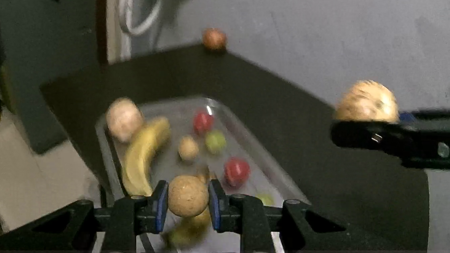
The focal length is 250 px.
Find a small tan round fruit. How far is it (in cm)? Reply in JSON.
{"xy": [188, 195], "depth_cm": 13.7}
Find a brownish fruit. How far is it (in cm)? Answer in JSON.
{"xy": [214, 39], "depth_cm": 60.3}
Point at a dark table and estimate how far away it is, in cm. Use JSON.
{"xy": [286, 102], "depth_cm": 48.1}
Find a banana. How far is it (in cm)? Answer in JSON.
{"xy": [145, 152], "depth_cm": 27.6}
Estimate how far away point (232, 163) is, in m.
0.290
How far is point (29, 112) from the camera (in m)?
1.042
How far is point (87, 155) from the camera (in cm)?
30.3
